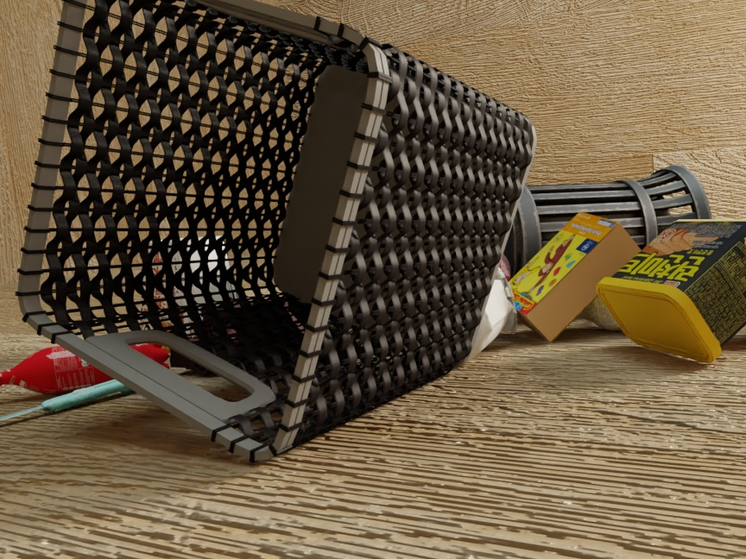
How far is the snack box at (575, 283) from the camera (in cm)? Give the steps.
Edges: (521, 321), (619, 223)
Real span ≈ 13.9 cm
Span in pixels = √((619 - 521)² + (321 - 223)²) = 139 px
Focal length ≈ 790 px
Distance = focal length · real span / span in pixels = 790 · 13.9 / 139 = 79.0 cm
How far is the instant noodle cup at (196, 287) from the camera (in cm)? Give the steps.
Edges: (142, 284), (235, 285)
Real span ≈ 10.4 cm
Span in pixels = √((235 - 142)² + (285 - 284)²) = 93 px
Distance = focal length · real span / span in pixels = 790 · 10.4 / 93 = 88.3 cm
